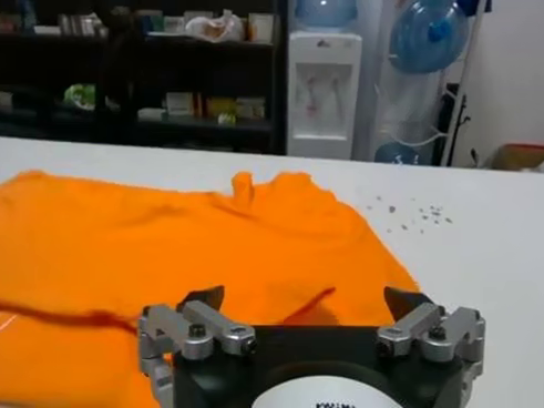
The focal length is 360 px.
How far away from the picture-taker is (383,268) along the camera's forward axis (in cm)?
36.1

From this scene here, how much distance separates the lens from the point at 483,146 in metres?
1.933

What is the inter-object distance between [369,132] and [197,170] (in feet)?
4.560

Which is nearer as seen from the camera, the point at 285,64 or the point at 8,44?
the point at 285,64

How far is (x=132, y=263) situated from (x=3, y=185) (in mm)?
289

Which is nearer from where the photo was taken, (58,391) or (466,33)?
(58,391)

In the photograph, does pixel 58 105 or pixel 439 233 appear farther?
pixel 58 105

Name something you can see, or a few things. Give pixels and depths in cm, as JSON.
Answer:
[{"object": "T-shirt", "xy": [152, 255], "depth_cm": 38.5}]

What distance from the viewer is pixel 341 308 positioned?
31.8 centimetres

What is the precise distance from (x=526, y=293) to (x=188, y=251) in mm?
337

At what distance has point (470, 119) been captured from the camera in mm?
1760

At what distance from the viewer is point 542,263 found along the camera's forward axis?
0.367m

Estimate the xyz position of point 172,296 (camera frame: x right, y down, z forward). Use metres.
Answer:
(-0.090, 0.084, 0.332)

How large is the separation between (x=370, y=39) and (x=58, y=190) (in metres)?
1.636

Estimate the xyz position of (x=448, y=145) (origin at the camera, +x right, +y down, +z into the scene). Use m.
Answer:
(0.808, -0.267, 1.625)

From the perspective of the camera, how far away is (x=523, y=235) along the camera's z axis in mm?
411

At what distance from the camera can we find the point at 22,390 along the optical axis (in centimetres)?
25.5

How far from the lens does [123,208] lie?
0.465 meters
